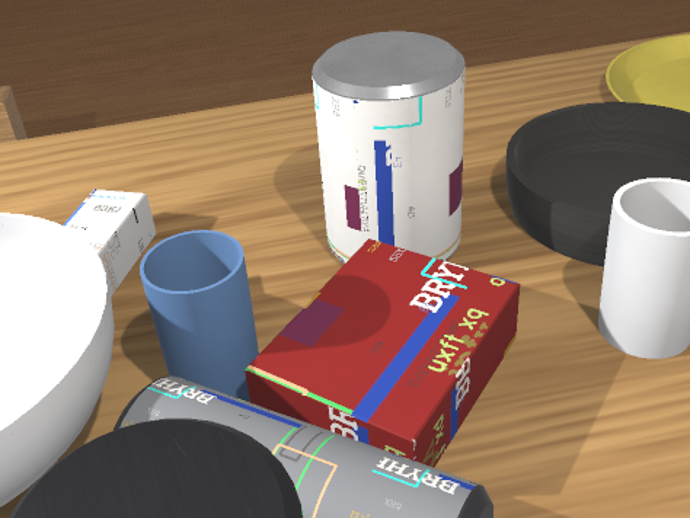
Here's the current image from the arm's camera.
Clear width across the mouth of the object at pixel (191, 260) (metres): 0.040 m
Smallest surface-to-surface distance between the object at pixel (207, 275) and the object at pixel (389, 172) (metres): 0.078 m
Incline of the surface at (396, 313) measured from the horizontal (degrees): 0°
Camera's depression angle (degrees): 37°
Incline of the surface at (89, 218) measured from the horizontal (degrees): 0°
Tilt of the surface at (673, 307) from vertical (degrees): 2°
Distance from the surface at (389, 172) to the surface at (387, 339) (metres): 0.088 m
